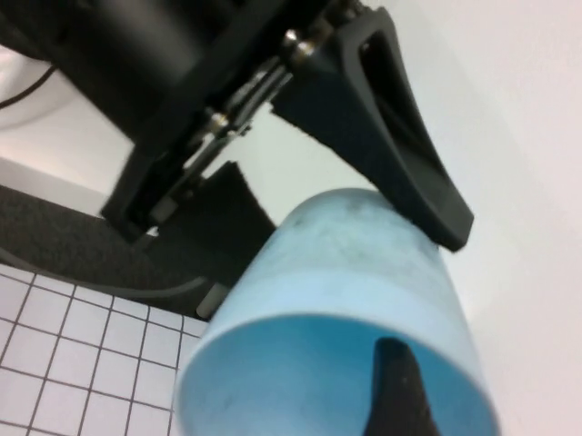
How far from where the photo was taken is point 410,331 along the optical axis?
11.1cm

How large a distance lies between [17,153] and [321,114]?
41.7 centimetres

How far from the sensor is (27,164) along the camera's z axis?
0.49 meters

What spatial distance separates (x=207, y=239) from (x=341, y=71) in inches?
3.39

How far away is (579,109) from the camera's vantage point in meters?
0.53

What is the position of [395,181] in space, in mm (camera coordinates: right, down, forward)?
(33, -13, 161)

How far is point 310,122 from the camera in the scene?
0.514 feet

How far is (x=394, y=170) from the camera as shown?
0.519 ft

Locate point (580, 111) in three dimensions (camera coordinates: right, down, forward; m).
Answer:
(0.282, -0.108, 0.526)

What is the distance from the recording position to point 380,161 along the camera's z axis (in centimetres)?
15.8

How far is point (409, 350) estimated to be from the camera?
10.3 cm

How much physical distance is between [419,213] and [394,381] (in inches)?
3.20

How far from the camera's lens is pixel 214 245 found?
8.04 inches

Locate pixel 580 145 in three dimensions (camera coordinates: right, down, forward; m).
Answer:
(0.283, -0.075, 0.529)

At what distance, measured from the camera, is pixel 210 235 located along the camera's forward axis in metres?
0.20
